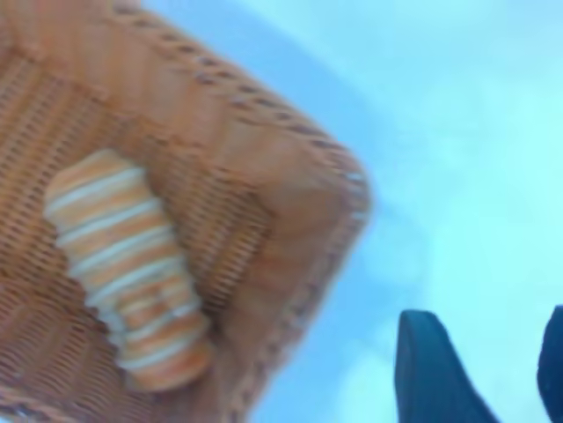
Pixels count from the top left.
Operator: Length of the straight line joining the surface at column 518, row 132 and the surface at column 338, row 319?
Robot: The distance separating the surface at column 518, row 132 and the surface at column 338, row 319 is roughly 19.5 centimetres.
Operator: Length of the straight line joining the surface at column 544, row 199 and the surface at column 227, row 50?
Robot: The distance separating the surface at column 544, row 199 and the surface at column 227, row 50 is roughly 26.0 centimetres.
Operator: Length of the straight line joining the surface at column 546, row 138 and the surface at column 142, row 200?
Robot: The distance separating the surface at column 546, row 138 and the surface at column 142, row 200 is roughly 30.1 centimetres.
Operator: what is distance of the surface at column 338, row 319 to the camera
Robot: The camera is separated from the surface at column 338, row 319 by 38.5 centimetres.
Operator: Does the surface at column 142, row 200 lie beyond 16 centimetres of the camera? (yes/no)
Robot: Yes.
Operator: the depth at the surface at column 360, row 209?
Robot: The surface at column 360, row 209 sits 28.7 centimetres from the camera.
